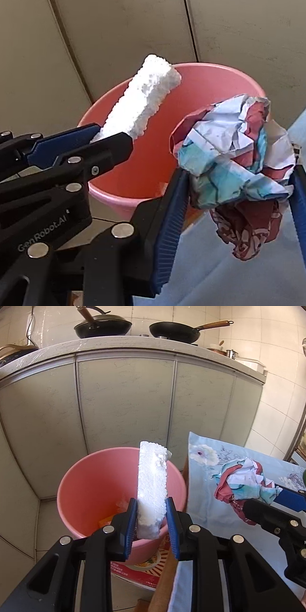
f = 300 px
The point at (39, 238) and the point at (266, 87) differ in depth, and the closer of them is the point at (39, 238).
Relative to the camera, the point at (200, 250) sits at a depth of 0.209 m.
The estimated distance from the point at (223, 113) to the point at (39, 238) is 0.094 m.
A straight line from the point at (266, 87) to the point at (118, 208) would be 0.575 m long.
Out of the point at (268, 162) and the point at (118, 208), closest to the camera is the point at (268, 162).
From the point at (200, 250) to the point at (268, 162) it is 0.121 m.
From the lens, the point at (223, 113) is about 0.127 m away.
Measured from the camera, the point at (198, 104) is 0.406 m away.
